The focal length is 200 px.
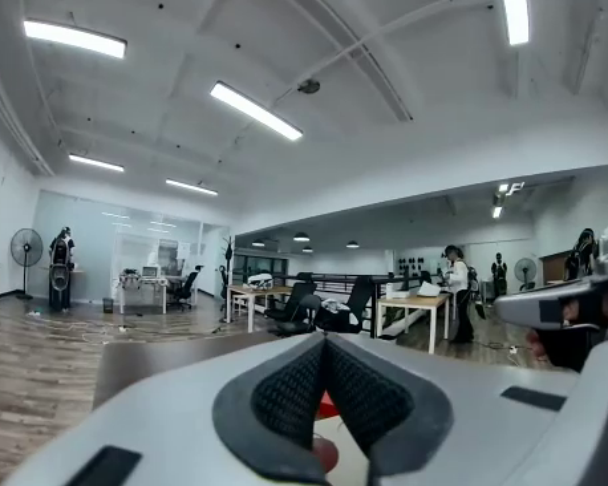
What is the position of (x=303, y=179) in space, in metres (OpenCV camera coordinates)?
(-0.022, -1.246, 3.827)

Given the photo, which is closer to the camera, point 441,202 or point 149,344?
point 149,344

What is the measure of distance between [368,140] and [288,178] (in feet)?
6.21

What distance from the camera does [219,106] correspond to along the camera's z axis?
8.624 ft

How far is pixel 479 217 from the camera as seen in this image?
12.379ft

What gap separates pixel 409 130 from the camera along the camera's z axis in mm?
2365

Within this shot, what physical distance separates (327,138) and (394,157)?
130.6 centimetres

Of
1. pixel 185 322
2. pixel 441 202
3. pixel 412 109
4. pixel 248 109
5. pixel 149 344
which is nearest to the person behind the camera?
pixel 149 344

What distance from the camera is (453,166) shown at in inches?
76.61

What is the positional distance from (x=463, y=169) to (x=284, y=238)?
13.425 ft

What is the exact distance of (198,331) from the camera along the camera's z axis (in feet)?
9.72

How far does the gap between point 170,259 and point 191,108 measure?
343.1 cm

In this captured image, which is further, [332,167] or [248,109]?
[332,167]

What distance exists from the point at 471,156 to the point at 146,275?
18.591ft

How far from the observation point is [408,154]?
2.37 meters

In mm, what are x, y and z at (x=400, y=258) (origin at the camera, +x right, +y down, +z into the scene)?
(2410, 395, 4668)

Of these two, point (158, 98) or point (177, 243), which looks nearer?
point (158, 98)

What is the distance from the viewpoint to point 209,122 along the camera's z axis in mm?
2980

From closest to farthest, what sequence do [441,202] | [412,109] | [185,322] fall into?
[412,109], [185,322], [441,202]

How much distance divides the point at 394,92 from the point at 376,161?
39.90 inches

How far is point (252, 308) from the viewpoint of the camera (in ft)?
9.57

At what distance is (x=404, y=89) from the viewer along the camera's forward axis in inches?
77.21

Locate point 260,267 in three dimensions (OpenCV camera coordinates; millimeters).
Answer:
(-1158, 660, 5298)
